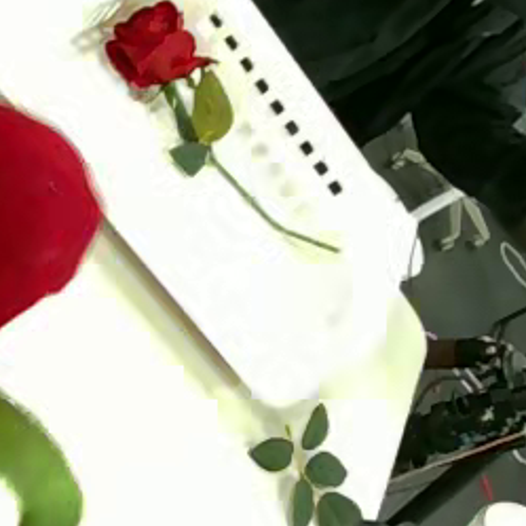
Question: Turn the image upside down: which of the dark leaf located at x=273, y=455 or the bloom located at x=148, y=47 would now appear higher?
Answer: the dark leaf

Question: Which way, left or right in the image, would the bloom be shoved if the dark leaf were pushed straight into it?
Answer: left

Question: Sliding the bloom straight sideways in the image until it meets the dark leaf, which direction would it travel: left or right?
Answer: right

Question: Which of the dark leaf or the bloom sits with a smaller gap to the image's lower border?
Answer: the dark leaf

